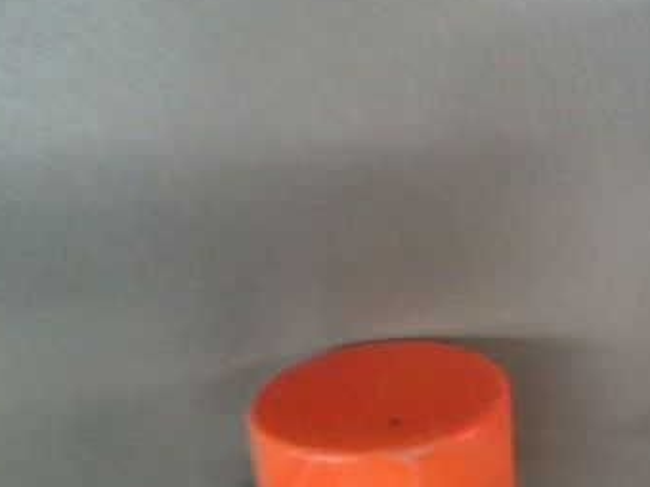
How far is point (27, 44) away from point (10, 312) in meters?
0.055

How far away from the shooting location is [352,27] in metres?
0.137

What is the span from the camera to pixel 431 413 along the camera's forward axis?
12.5 cm

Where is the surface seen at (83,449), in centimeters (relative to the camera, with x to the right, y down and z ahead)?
(-5.2, 4.6, 17.1)

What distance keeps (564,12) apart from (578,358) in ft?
0.221

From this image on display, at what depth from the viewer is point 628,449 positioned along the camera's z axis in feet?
0.486

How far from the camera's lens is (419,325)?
0.491 ft

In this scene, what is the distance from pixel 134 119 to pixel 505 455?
0.093 m

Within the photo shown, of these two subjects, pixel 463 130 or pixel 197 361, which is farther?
pixel 197 361

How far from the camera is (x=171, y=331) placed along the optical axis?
159 millimetres

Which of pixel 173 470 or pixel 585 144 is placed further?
pixel 173 470

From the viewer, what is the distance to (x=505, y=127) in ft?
0.446

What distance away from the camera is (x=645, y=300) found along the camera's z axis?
13.9cm

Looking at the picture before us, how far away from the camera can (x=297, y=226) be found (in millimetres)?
149

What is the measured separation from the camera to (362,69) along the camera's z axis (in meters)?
0.138

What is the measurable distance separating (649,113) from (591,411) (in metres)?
0.062

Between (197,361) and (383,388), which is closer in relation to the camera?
(383,388)

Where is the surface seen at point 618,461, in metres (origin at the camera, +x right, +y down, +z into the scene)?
(0.062, 0.047, 0.149)

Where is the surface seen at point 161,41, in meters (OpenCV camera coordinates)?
(-0.029, -0.037, 0.144)

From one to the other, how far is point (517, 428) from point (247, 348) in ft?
0.194
